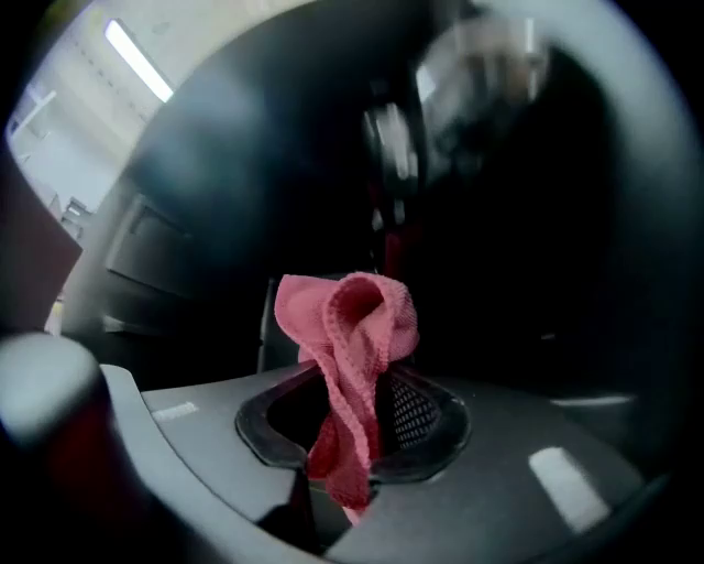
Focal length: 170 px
Q: Let me know the depth of the surface at (272, 334). I need it in m. Digits only.
A: 0.300
Q: Estimate depth: the surface at (385, 364). I need it in m. Digits only.
A: 0.080
Q: Which is the more faraway one, the surface at (284, 344) or the surface at (323, 370)?
A: surface at (284, 344)
Q: Of the surface at (411, 383) and the cloth at (345, 329), which has the smaller depth?
A: surface at (411, 383)
Q: How far does the surface at (351, 325) lie from the point of view of this shot (m)? Digits only.
A: 0.094
Q: Along the viewing direction, how far away is the surface at (268, 356) (m)? Digits only.
A: 0.286
